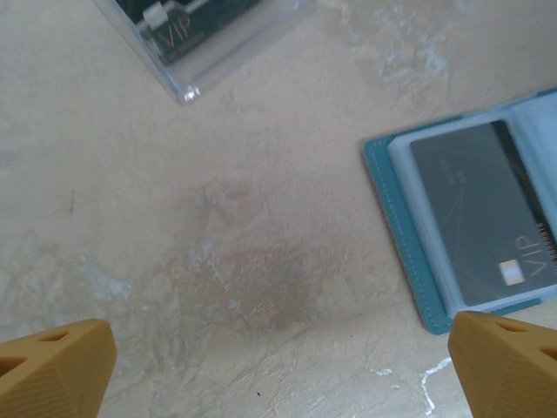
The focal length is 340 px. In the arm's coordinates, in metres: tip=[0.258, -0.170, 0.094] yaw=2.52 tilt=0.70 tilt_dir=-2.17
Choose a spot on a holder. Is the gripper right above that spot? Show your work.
Holder: at (470, 226)
Where the gripper would land: (279, 312)
Error right in the image ≈ 0.093 m
Error up in the image ≈ 0.042 m
Image right, in the arm's axes = (cos(yaw), sin(yaw)) = (cos(2.52), sin(2.52)) = (-0.813, 0.582)
Image up, in the arm's axes = (-sin(yaw), cos(yaw)) = (-0.582, -0.813)
Move = error right × image right + error up × image up = 0.093 × (-0.813, 0.582) + 0.042 × (-0.582, -0.813) = (-0.100, 0.020) m
New position = tip + move = (0.258, -0.170) + (-0.100, 0.020) = (0.158, -0.150) m
Distance to move = √((-0.100)² + 0.020²) = 0.102 m
Lined up (within 0.02 m)? 0.102 ≥ 0.02, so no
